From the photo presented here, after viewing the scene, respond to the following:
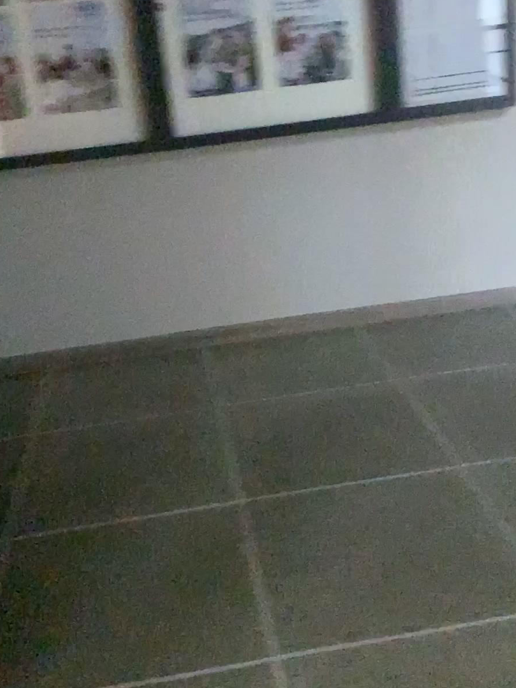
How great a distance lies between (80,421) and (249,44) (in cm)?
164

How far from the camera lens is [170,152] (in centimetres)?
380

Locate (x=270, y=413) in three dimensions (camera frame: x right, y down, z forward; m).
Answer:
(0.05, 0.24, 3.31)

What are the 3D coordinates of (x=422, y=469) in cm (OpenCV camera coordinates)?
(50, 38, 284)

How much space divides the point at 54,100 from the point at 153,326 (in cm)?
104

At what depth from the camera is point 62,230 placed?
12.5 ft

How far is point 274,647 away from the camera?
2.16m

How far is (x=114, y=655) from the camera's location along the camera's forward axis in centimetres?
218

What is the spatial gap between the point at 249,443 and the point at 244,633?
96 cm

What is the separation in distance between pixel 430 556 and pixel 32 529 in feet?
3.74

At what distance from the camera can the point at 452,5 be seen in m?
3.74

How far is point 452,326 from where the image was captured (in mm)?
3911

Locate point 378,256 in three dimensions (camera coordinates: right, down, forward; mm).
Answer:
(537, -386, 4071)

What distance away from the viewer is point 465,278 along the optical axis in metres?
4.15

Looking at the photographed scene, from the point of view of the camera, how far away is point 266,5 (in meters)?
3.63

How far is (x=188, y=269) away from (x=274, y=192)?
0.50 metres

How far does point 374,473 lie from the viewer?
2842mm
